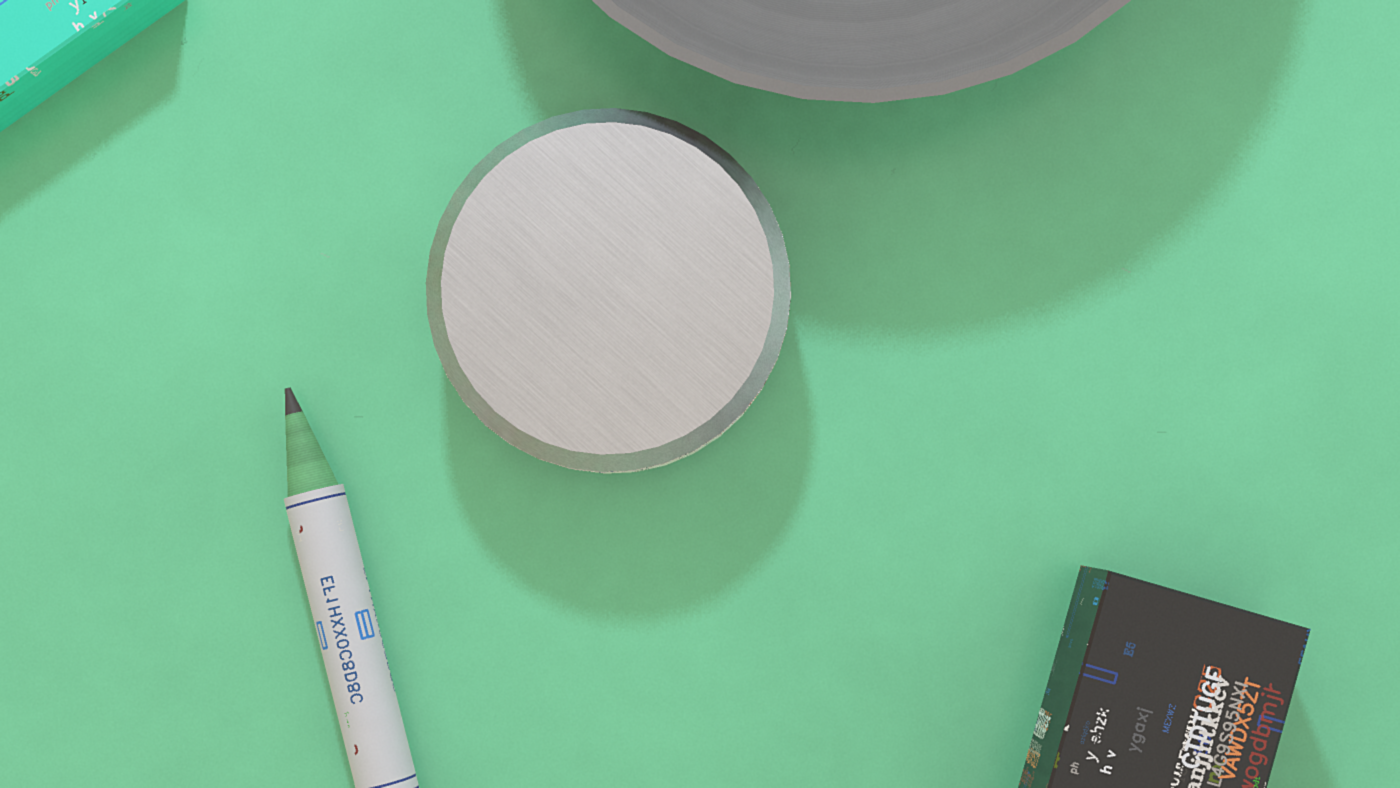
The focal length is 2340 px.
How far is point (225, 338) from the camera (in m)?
0.575
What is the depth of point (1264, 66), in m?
0.578
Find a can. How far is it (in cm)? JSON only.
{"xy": [608, 290], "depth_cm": 54.0}
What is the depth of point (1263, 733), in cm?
53.0
